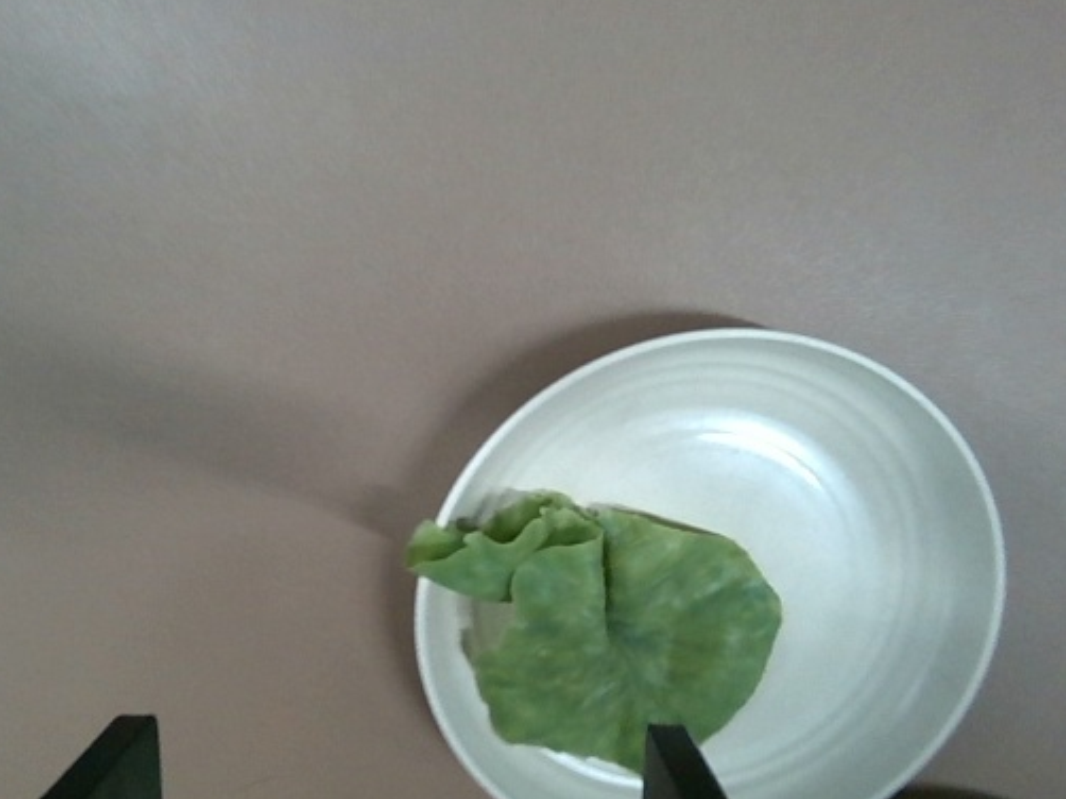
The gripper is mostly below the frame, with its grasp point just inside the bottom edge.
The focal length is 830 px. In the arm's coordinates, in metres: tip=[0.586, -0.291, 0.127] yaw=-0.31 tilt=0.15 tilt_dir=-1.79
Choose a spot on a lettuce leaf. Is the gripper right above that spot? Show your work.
Lettuce leaf: pixel (648, 617)
Spot straight below the gripper: (416, 574)
Error right in the image ≈ 0.078 m
Error up in the image ≈ -0.025 m
Image right, in the arm's axes = (cos(yaw), sin(yaw)) = (cos(-0.31), sin(-0.31)) = (0.952, -0.305)
Image up, in the arm's axes = (-sin(yaw), cos(yaw)) = (0.305, 0.952)
Move = error right × image right + error up × image up = 0.078 × (0.952, -0.305) + (-0.025) × (0.305, 0.952) = (0.067, -0.048) m
New position = tip + move = (0.586, -0.291) + (0.067, -0.048) = (0.653, -0.339) m
Length of the move = √(0.067² + (-0.048)²) = 0.082 m
Lined up (within 0.02 m)? 0.082 ≥ 0.02, so no
